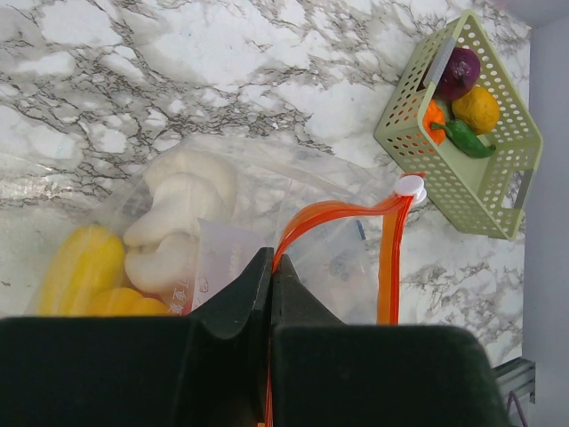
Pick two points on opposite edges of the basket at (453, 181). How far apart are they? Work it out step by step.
Physical span: about 31.0 cm
Edges: (411, 56), (521, 218)
Span in the image = sqrt((521 - 411)^2 + (218 - 56)^2) = 196 px
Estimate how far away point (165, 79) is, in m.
0.330
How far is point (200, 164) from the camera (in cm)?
28.3
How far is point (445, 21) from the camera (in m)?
0.576
